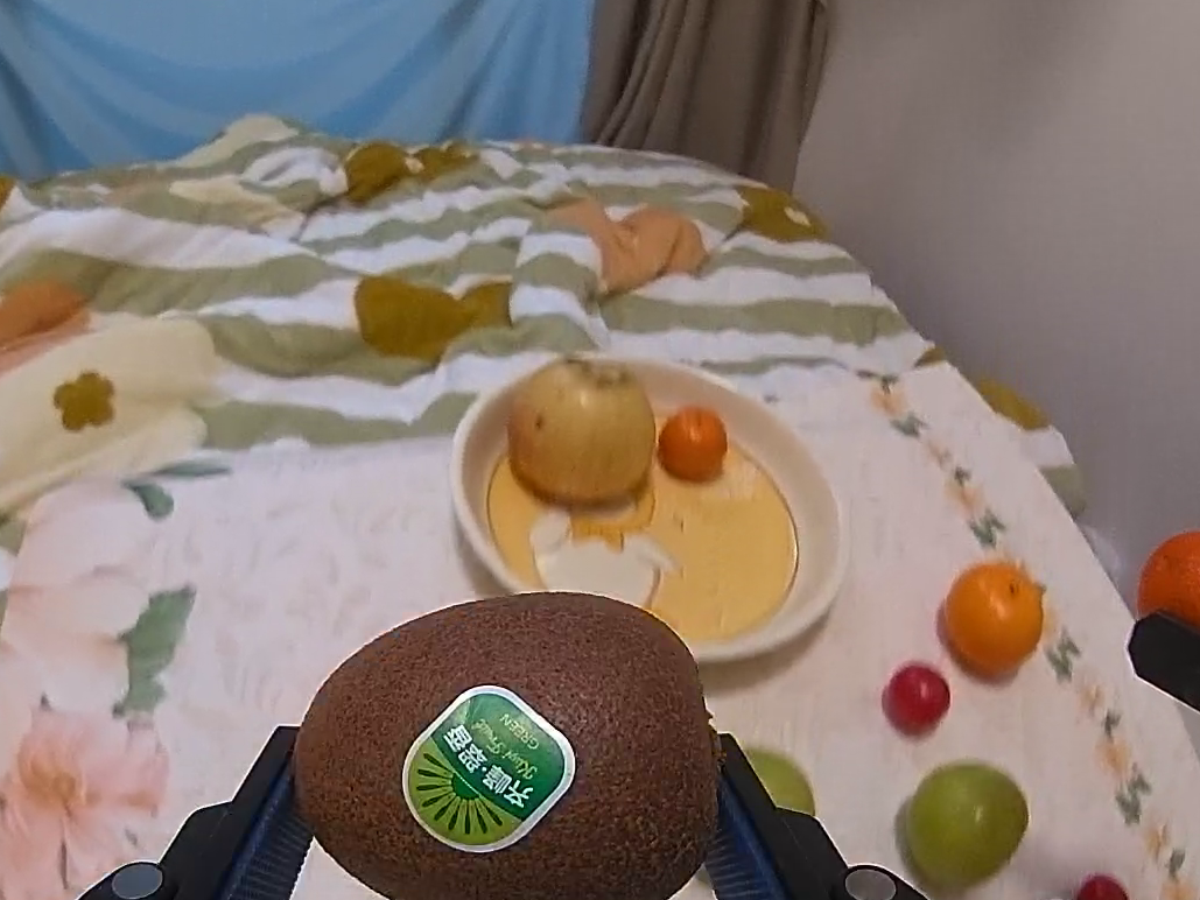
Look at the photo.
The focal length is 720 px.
To grasp the green sticker, what opening width is needed?
Answer:
2.0 cm.
Given the brown kiwi and the tiny mandarin near (988, 620), return the one closer to the camera.
[A] the tiny mandarin [B] the brown kiwi
Answer:
B
What's the distance from my viewpoint to the green round fruit near (968, 815)?
[A] 35.9 cm [B] 22.9 cm [C] 14.6 cm [D] 9.3 cm
Answer:
B
Next: the green sticker or the plate, which is closer to the camera?
[A] the plate [B] the green sticker
Answer:
B
